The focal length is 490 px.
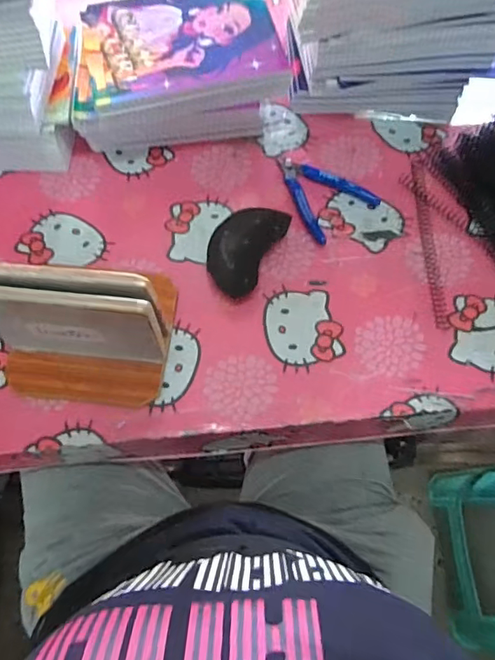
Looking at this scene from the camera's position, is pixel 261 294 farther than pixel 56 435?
Yes

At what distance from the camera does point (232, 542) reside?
14.57 inches

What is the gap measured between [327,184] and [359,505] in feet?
1.122

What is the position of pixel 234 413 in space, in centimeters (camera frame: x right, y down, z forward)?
(-1.2, 7.7, 44.7)

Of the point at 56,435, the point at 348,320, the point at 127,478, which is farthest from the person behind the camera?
the point at 127,478

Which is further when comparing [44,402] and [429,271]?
[429,271]

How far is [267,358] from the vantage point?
0.468 metres

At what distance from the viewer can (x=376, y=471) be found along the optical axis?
1.739 ft

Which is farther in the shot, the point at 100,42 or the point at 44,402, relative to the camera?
the point at 100,42

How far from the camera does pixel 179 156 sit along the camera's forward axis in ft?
1.847

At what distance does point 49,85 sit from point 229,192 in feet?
0.742

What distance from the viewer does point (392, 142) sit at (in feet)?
1.884

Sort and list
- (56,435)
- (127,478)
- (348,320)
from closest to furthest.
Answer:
(56,435) < (348,320) < (127,478)

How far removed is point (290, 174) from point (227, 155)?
7.7 centimetres

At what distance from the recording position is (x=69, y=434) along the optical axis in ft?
1.439

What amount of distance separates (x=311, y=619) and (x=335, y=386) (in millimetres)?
238

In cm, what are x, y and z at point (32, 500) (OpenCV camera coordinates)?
(-23.2, 18.4, 52.5)

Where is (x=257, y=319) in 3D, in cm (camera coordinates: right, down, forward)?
(1.0, -1.0, 48.3)

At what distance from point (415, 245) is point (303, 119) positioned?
20.9 cm

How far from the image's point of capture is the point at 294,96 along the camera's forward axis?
0.573 m

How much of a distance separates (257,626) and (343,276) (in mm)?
344

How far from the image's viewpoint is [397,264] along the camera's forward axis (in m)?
0.507

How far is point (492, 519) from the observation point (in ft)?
3.962
